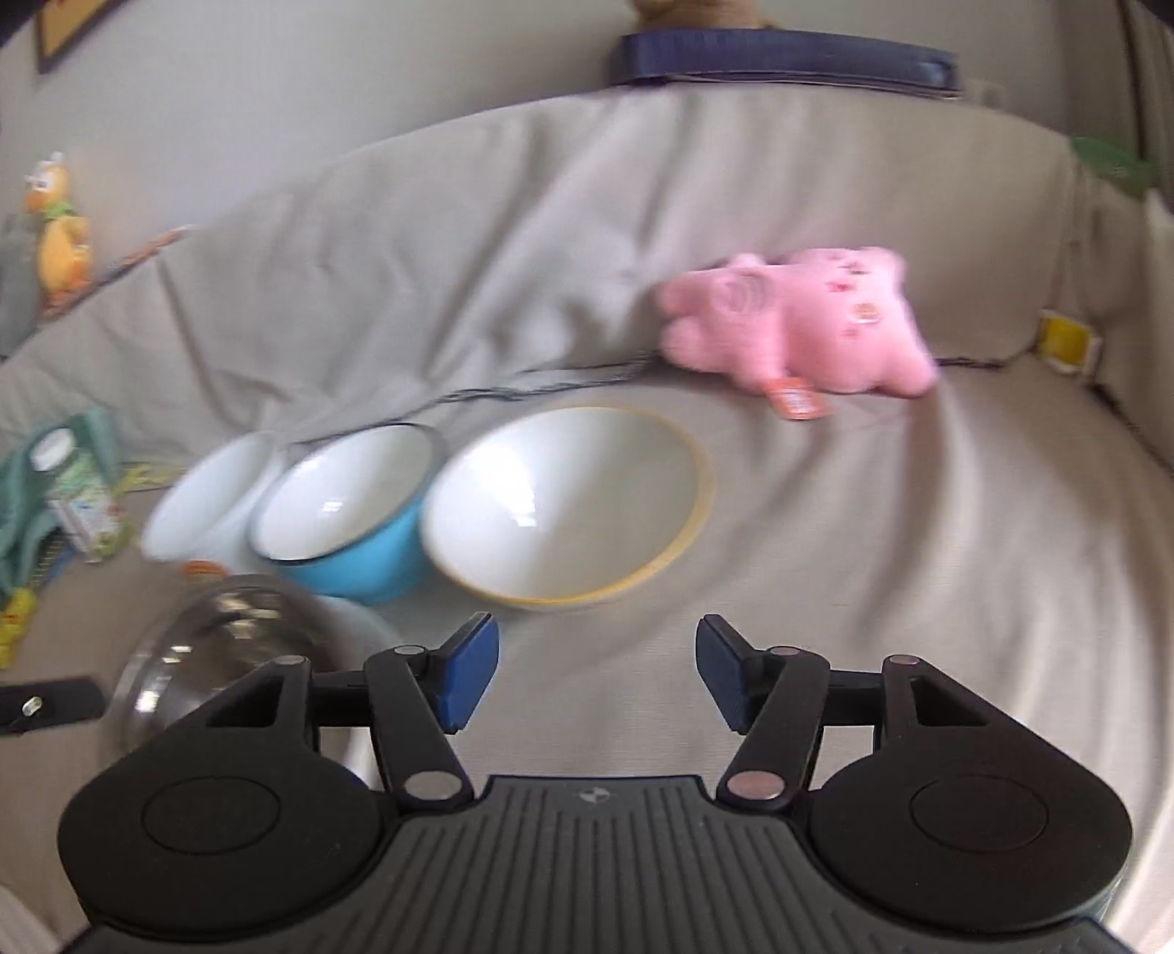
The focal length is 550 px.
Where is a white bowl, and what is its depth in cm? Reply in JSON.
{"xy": [564, 508], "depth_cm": 35.0}
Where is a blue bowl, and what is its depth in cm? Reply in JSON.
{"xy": [336, 525], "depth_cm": 36.2}
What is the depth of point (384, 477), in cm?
36.2
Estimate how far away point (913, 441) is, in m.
0.371
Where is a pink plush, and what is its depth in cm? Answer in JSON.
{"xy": [829, 316], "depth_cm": 40.6}
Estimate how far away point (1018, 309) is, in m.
0.463
